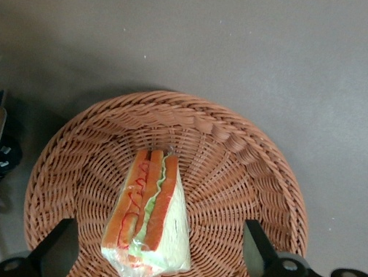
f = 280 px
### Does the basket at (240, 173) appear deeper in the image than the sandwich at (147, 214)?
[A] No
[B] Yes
B

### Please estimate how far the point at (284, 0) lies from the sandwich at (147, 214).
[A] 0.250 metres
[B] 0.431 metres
A

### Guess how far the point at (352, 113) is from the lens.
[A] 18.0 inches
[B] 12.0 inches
B

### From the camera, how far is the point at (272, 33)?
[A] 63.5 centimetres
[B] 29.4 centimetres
B

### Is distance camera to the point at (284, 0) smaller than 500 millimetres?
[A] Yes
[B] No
A

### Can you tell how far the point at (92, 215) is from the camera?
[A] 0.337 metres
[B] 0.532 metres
A

